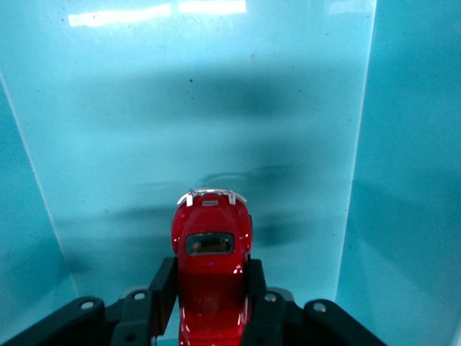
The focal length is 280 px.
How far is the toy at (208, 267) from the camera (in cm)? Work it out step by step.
Actual size ≈ 3.3 cm
Endpoints: (178, 267), (246, 267)
Size in the image = 246 - 178 = 68 px
Depth = focal length * actual size / size in the image = 280 * 3.3 / 68 = 13.6 cm
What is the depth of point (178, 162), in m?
0.19
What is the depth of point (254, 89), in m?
0.18
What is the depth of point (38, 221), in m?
0.18
